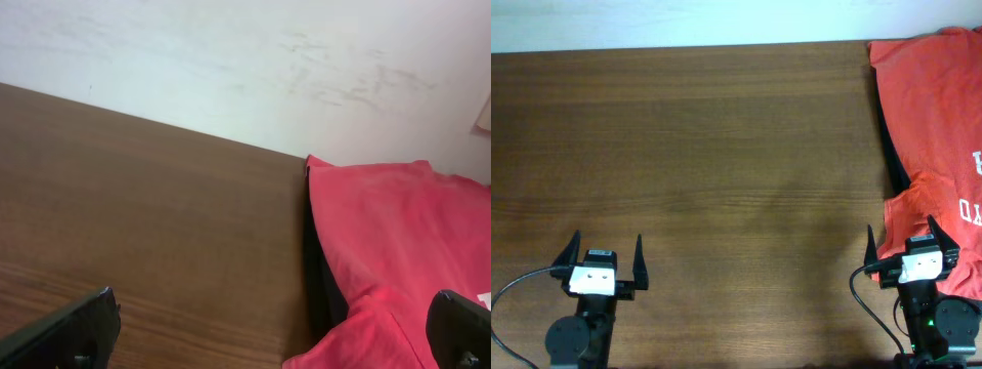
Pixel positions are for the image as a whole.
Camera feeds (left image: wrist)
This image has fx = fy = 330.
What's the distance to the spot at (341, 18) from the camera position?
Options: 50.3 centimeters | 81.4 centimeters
50.3 centimeters
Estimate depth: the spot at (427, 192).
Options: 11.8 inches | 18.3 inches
18.3 inches
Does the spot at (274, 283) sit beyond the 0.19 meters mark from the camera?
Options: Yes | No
Yes
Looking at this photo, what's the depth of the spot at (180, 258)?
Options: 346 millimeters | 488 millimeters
346 millimeters
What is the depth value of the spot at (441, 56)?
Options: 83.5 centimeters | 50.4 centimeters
50.4 centimeters
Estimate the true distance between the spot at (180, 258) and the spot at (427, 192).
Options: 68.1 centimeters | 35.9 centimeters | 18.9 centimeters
35.9 centimeters
